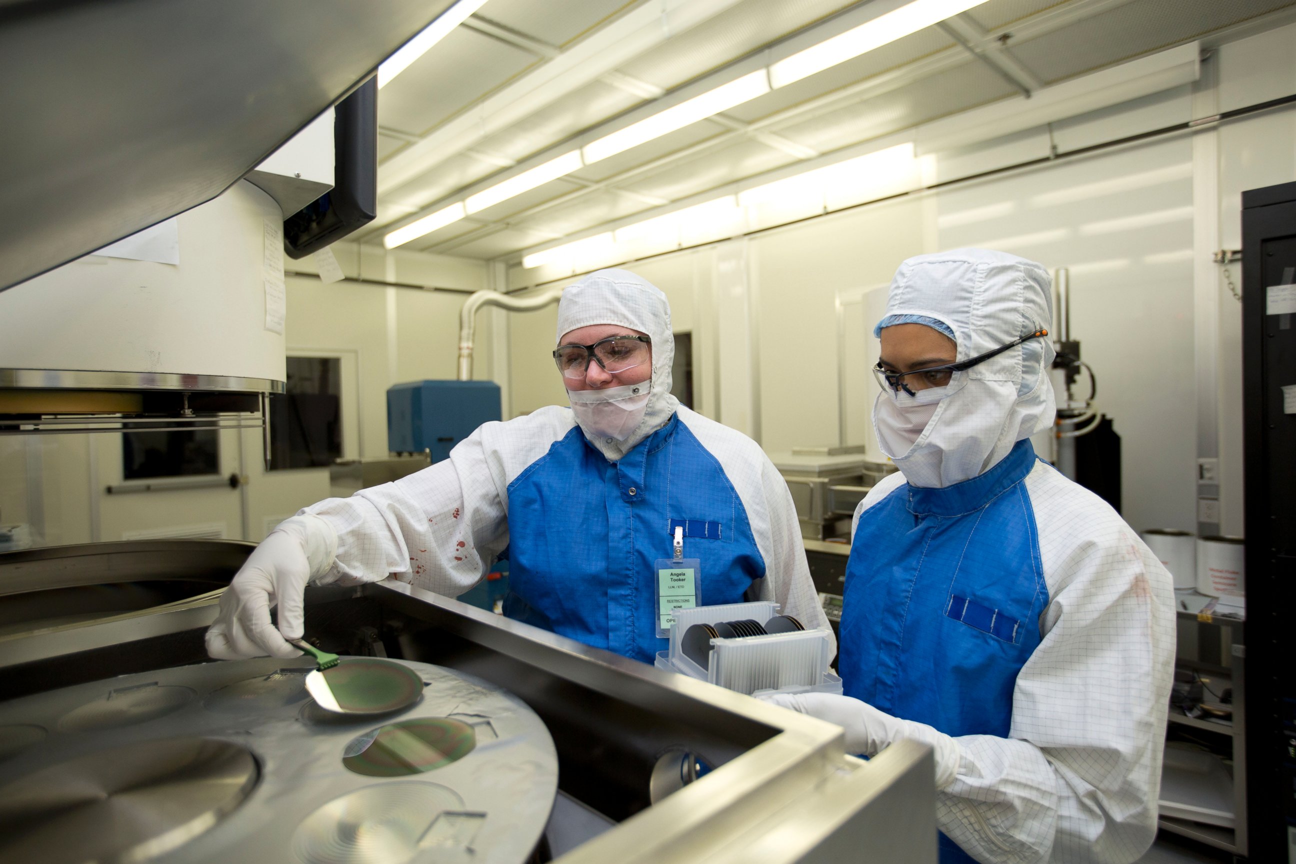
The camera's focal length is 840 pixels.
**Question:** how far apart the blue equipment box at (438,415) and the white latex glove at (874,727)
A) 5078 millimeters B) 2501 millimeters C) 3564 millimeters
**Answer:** B

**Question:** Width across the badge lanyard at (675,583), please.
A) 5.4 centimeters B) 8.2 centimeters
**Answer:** A

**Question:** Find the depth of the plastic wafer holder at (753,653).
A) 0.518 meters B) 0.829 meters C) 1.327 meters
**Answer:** B

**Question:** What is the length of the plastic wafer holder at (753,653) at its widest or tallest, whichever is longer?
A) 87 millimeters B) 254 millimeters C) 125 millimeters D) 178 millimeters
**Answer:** D

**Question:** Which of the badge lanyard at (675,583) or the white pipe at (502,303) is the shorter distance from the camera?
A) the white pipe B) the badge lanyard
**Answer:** B

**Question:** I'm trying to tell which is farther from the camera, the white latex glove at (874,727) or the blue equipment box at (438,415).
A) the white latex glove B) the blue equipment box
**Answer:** B

